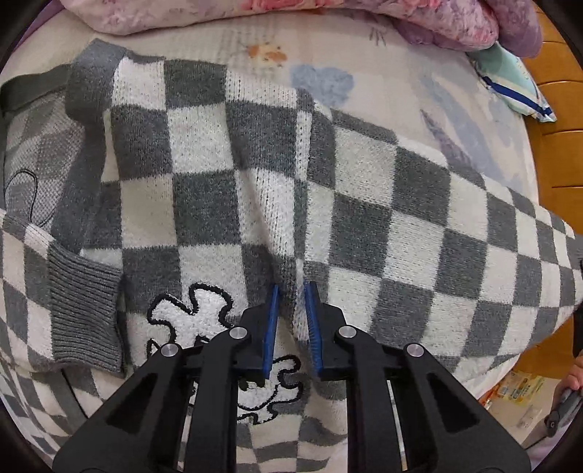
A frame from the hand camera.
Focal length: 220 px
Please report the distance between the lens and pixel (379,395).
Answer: It's about 49 mm away.
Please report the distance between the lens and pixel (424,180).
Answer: It's about 151 mm away.
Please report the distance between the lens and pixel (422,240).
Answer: It's about 151 mm away.
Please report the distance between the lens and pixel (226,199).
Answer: It's about 129 mm away.
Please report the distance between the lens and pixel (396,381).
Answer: It's about 65 mm away.
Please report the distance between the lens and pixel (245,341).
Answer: It's about 73 mm away.
